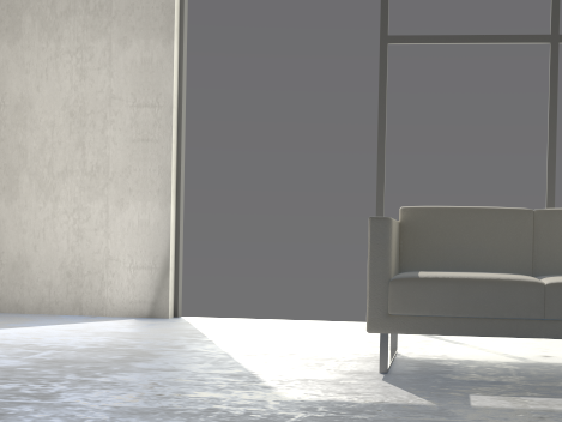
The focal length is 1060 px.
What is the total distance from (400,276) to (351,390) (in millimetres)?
635

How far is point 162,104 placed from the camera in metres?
6.60

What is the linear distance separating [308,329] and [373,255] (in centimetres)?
204

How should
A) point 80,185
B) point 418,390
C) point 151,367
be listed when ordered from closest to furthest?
point 418,390, point 151,367, point 80,185

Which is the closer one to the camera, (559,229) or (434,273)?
(434,273)

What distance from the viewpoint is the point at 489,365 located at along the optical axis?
4336 mm

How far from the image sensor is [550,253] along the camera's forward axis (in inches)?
176

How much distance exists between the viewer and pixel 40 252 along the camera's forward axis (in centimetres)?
669

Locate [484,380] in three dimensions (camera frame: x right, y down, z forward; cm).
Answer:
(74, 62, 383)

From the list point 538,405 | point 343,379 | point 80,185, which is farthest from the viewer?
point 80,185

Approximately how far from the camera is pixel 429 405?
3.20 m

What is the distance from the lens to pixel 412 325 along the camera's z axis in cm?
396

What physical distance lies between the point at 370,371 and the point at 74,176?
10.5 feet

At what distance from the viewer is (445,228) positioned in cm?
454

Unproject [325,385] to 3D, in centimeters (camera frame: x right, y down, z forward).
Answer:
(15, 60, 362)

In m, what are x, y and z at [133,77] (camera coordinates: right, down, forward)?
(-0.91, -0.82, 6.63)

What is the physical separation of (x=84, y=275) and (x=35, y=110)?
42.3 inches

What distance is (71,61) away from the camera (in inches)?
264

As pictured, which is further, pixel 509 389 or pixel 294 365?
pixel 294 365

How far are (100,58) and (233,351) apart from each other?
2707mm

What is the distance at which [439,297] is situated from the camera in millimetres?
3933

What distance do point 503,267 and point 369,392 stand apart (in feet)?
4.19
